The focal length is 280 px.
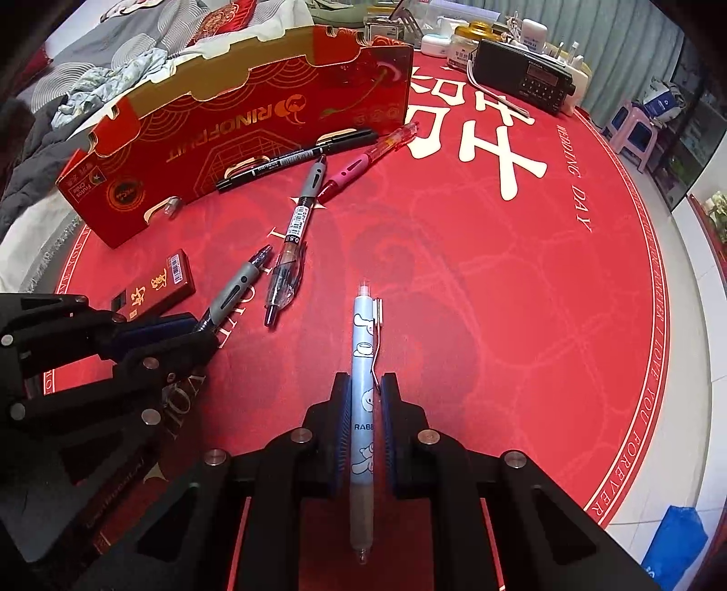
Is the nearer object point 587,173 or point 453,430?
point 453,430

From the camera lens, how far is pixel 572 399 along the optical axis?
123mm

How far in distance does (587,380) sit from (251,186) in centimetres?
26.8

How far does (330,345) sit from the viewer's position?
5.38 inches

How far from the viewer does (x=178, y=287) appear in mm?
137

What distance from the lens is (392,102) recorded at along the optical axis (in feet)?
0.605

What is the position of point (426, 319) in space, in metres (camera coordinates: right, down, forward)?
(0.031, 0.005, 0.143)

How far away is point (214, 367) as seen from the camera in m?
0.130

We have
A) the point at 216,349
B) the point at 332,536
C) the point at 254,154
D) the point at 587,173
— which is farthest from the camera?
the point at 587,173

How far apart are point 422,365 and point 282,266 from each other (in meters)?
0.088

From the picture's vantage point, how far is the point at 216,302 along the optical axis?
0.441ft

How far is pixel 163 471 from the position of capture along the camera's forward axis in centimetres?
10.3

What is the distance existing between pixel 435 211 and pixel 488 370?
10.8cm

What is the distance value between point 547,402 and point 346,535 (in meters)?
0.122

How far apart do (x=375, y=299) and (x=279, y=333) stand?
0.052 meters

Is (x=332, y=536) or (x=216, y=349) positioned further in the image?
(x=216, y=349)

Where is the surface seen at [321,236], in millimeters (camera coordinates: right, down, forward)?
(-27, -45, 164)

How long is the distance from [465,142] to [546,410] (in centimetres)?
23.5

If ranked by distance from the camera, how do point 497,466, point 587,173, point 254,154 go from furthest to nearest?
1. point 587,173
2. point 254,154
3. point 497,466

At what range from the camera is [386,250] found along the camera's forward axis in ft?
0.527

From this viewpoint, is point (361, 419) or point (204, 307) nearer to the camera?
point (361, 419)

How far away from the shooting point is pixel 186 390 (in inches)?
4.85

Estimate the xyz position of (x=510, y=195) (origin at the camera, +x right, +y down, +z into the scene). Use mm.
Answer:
(115, -92, 188)
